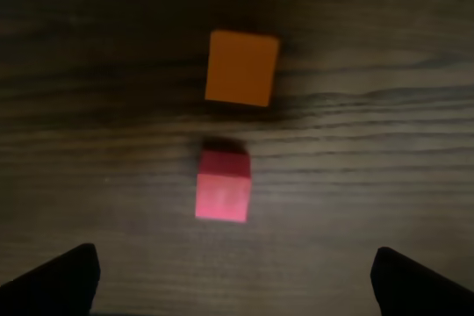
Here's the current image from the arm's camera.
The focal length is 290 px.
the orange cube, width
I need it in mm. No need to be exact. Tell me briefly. The orange cube: about 26mm.
